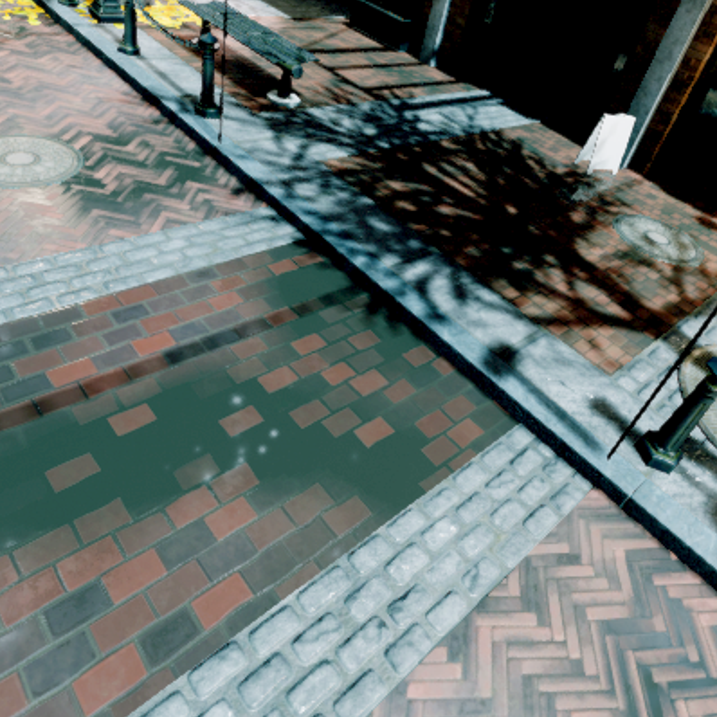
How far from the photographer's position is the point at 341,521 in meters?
3.30

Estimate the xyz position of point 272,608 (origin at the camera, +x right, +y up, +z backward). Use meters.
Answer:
(-0.40, -1.17, -2.92)

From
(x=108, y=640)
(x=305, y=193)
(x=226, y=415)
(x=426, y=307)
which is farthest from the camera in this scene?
(x=305, y=193)

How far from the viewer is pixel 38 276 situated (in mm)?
4226

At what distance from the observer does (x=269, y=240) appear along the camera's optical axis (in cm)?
510

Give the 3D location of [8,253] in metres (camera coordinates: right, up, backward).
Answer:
(-2.61, 0.81, -4.36)

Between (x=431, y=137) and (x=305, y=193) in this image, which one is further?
(x=431, y=137)

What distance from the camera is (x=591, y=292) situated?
17.3 feet

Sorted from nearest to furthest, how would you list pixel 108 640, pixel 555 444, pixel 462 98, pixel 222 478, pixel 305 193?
pixel 108 640
pixel 222 478
pixel 555 444
pixel 305 193
pixel 462 98

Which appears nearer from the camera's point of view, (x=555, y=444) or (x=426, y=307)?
(x=555, y=444)

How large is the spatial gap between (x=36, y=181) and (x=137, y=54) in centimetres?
331

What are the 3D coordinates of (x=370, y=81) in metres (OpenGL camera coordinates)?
(0.18, 4.27, -8.44)

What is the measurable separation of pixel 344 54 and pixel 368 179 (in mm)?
4467

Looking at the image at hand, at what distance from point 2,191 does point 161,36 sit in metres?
4.59

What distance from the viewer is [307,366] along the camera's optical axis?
13.4ft

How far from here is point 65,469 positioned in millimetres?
3223

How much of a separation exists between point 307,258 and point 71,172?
2.38 m

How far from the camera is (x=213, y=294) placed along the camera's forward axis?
444 cm

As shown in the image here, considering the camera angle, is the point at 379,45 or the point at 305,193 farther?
the point at 379,45

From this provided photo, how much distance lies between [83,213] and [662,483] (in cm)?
488

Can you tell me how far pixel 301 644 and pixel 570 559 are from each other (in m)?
1.58

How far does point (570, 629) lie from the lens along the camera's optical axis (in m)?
3.10

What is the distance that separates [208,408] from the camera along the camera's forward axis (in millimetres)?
3678
